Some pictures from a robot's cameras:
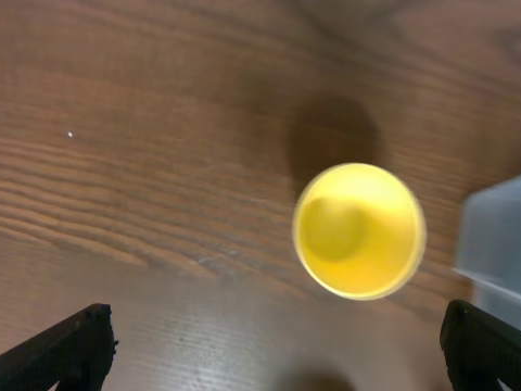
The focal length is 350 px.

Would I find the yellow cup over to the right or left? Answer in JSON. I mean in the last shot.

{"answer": "right"}

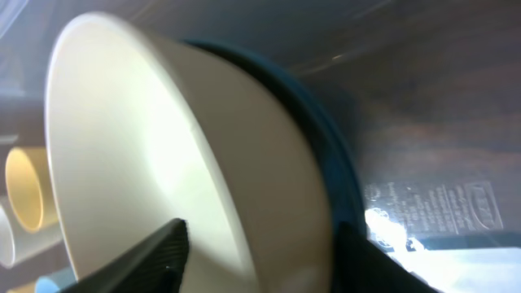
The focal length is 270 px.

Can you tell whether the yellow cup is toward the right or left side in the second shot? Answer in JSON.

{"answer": "left"}

